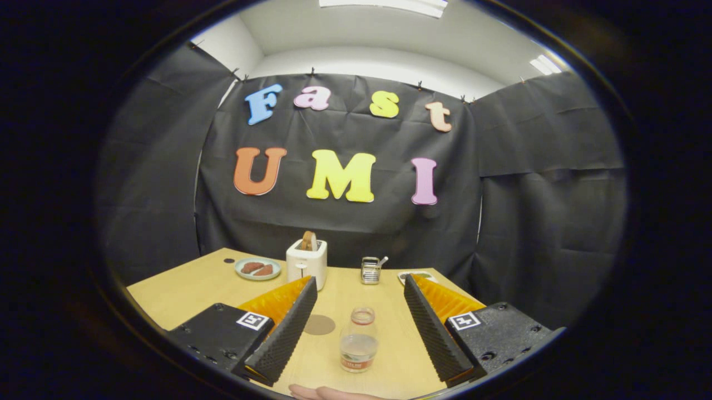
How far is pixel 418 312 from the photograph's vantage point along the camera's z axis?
0.100 meters

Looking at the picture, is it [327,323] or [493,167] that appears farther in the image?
[493,167]

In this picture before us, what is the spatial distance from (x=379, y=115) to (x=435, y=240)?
0.923m

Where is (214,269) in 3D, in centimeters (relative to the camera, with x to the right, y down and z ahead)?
(-59.9, 29.6, 51.7)

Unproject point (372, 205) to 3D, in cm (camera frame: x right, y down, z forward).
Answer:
(5.5, -0.4, 92.9)

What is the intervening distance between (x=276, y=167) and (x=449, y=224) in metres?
1.051

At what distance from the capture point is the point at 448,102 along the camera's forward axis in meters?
1.052

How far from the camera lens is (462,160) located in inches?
40.12

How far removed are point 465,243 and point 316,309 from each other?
0.947 m

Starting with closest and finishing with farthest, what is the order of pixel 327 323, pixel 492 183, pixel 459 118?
pixel 327 323 < pixel 492 183 < pixel 459 118

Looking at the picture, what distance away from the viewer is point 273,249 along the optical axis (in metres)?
0.868

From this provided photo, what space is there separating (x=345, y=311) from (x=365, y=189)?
2.201 ft

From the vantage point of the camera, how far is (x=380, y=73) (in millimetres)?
1068

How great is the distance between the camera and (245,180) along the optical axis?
877 millimetres

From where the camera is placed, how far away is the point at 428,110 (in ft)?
3.370

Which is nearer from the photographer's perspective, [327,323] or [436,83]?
[327,323]

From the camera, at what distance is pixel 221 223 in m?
0.849
